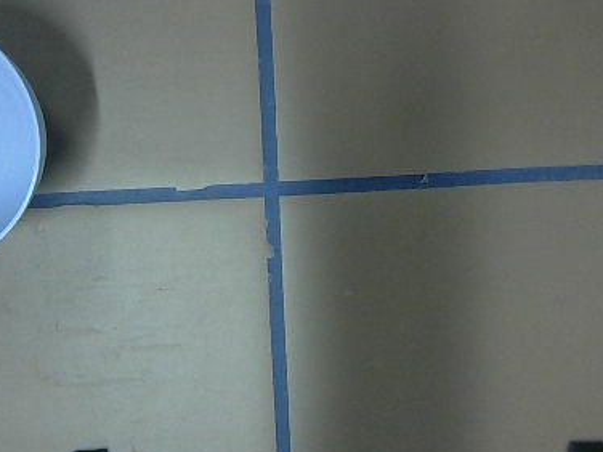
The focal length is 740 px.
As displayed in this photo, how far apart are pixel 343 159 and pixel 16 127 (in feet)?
0.707

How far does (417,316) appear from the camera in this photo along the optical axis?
20.38 inches

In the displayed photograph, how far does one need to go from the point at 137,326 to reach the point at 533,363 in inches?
10.84

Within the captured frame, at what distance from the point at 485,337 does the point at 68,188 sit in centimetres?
30.2

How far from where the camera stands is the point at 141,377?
0.518m

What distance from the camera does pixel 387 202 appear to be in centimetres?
50.3

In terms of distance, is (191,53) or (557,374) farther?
(557,374)

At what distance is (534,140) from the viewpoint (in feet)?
1.640

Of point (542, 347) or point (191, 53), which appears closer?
point (191, 53)

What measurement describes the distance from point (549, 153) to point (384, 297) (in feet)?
0.482

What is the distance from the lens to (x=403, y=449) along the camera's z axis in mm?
534

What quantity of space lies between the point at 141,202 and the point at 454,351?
23.8 centimetres

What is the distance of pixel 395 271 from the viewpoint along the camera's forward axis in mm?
512

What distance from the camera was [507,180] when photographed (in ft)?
1.653

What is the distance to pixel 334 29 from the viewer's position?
0.482 meters

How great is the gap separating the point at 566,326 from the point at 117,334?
1.015 ft

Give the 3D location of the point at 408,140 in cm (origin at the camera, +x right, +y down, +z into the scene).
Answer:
(7.1, -5.7, 49.7)

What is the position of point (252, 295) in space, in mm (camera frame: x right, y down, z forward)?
(-34, 48, 511)

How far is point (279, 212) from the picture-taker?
0.502 m

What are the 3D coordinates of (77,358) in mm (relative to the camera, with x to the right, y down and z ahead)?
(-155, 91, 514)
